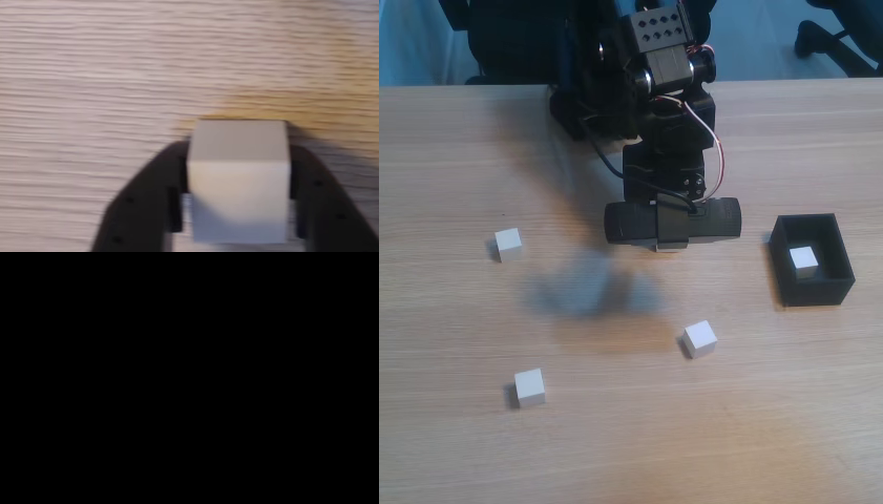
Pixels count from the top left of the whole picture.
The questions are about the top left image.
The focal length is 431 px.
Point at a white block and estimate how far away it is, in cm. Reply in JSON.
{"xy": [238, 182], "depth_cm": 11.6}
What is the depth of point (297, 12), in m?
0.124
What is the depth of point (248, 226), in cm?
12.1
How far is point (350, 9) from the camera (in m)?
0.123
